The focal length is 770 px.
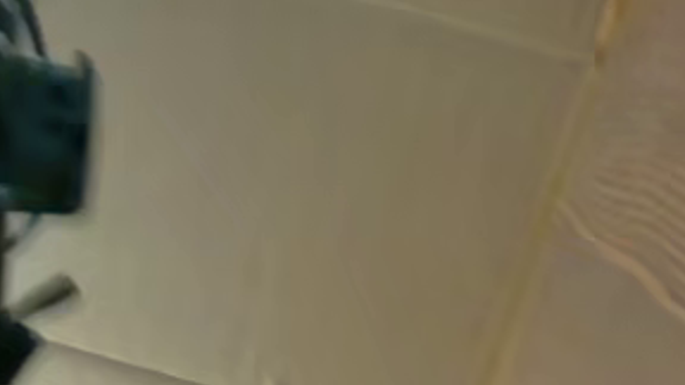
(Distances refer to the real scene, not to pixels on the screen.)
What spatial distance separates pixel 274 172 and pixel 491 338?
0.248m

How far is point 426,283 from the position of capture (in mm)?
704

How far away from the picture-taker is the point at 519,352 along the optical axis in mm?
645

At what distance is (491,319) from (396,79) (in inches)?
9.16

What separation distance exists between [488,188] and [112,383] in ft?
1.303

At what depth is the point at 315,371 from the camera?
28.43 inches

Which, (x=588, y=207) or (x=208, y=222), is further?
(x=208, y=222)

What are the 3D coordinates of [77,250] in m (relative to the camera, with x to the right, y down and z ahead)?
(-0.247, 0.054, 0.702)

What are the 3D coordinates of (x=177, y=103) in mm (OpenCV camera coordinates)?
(-147, -79, 675)

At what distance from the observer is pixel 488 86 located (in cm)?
67.1

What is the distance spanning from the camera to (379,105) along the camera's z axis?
67.5cm

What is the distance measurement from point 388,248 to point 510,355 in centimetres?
13.8

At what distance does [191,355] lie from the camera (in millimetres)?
720

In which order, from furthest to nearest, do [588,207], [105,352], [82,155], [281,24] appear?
[105,352] > [281,24] > [588,207] > [82,155]

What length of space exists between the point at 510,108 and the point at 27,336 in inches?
18.85

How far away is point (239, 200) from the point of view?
0.691 metres

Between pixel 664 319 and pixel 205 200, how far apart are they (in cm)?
40.2

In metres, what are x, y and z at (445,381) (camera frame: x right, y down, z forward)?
(0.094, 0.175, 0.720)

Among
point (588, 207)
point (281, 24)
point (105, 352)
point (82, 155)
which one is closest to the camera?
point (82, 155)

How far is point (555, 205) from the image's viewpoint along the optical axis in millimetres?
662

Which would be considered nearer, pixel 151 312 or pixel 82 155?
pixel 82 155

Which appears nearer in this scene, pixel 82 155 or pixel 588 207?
pixel 82 155

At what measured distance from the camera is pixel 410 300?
2.320 feet
